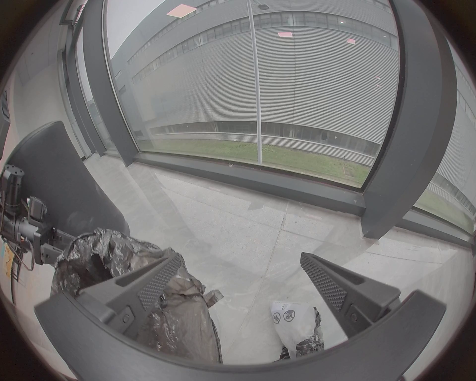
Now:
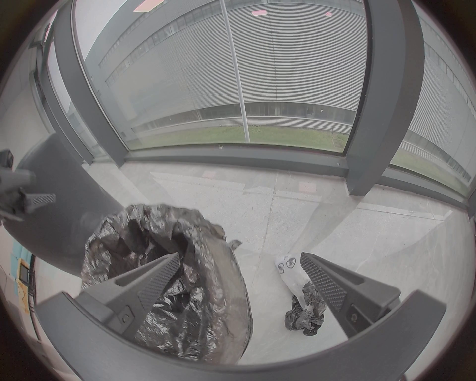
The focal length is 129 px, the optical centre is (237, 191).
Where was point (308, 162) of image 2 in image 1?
[323, 195]
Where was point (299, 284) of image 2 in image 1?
[293, 340]
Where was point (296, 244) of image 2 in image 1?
[298, 290]
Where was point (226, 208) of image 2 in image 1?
[225, 235]
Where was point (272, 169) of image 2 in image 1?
[282, 198]
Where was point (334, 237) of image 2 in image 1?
hidden
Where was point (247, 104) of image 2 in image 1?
[263, 123]
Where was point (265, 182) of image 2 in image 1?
[274, 212]
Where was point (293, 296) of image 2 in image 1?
[283, 347]
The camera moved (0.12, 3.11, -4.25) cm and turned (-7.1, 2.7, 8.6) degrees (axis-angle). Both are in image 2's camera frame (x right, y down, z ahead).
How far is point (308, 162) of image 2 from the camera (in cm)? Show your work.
Same point in image 1: (323, 195)
Lens distortion: too large to triangulate
Estimated depth ≈ 40.9 cm
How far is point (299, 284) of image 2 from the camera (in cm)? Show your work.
Same point in image 1: (293, 340)
Lens distortion: too large to triangulate
Estimated depth ≈ 20.0 cm
